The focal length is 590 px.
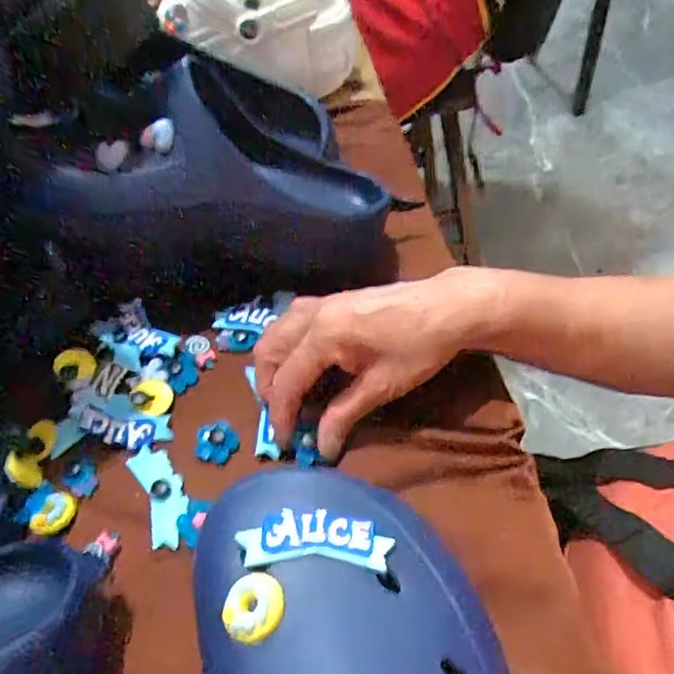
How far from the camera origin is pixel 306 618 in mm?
227

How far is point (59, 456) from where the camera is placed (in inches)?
13.85

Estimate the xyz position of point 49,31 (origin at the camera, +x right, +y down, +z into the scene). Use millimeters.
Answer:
(-170, -181, 351)

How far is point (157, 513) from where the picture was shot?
32.5 centimetres

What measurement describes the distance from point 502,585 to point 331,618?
10.6 cm

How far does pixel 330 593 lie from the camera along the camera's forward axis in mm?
234

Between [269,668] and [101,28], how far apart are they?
348 mm

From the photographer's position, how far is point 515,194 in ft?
5.214

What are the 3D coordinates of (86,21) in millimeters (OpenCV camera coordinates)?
(-146, -184, 346)

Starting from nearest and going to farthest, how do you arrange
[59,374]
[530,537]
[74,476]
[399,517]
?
[399,517]
[530,537]
[74,476]
[59,374]

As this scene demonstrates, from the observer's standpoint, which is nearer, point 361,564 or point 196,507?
point 361,564

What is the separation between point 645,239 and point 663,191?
4.89 inches

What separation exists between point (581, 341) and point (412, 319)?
0.107m

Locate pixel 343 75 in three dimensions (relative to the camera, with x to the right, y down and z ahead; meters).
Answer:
(0.006, -0.250, 0.566)

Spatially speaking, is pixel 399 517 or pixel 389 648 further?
pixel 399 517

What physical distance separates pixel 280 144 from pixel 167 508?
9.79 inches

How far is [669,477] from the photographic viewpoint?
34.8cm

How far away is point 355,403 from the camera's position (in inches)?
12.74

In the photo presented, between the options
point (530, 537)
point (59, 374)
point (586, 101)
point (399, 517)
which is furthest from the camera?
point (586, 101)

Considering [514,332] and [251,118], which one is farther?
[251,118]

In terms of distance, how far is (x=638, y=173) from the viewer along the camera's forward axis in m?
1.488

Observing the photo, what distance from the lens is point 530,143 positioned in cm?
162.0

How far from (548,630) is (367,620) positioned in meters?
0.104
